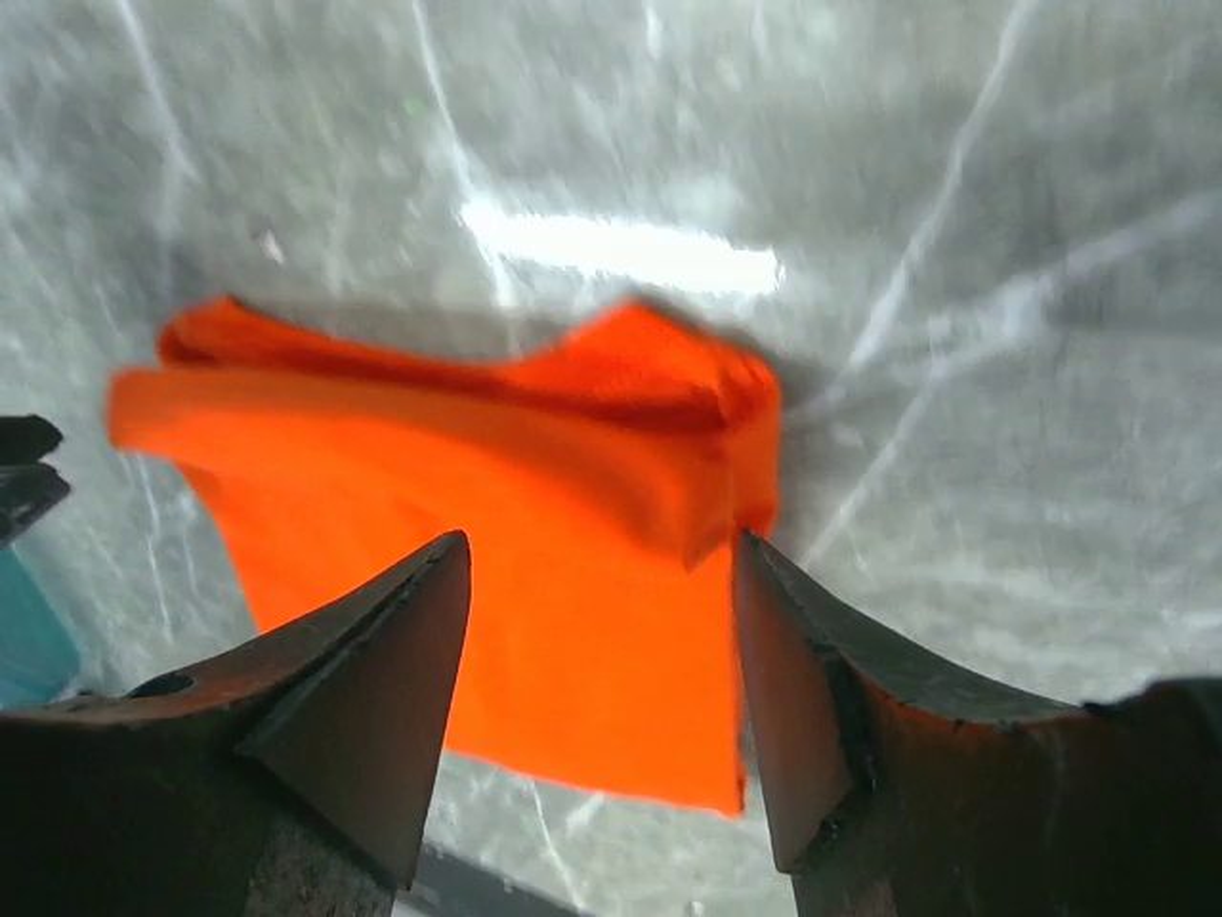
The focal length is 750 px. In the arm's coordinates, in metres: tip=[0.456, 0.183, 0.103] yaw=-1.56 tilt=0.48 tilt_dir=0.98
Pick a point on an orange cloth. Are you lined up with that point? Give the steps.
Orange cloth: at (600, 463)
Spot straight below the gripper: (717, 380)
Offset right in the image ≈ -0.020 m
Offset up in the image ≈ -0.013 m
Image right, in the arm's axes = (cos(yaw), sin(yaw)) = (cos(-1.56), sin(-1.56)) = (0.011, -1.000)
Image up, in the arm's axes = (-sin(yaw), cos(yaw)) = (1.000, 0.011)
Move = offset right × image right + offset up × image up = -0.020 × (0.011, -1.000) + (-0.013) × (1.000, 0.011) = (-0.013, 0.020) m
Goal = tip + move = (0.456, 0.183) + (-0.013, 0.020) = (0.443, 0.203) m
Length of the move = √((-0.013)² + 0.020²) = 0.024 m
Lined up (within 0.02 m)? 0.024 ≥ 0.02, so no
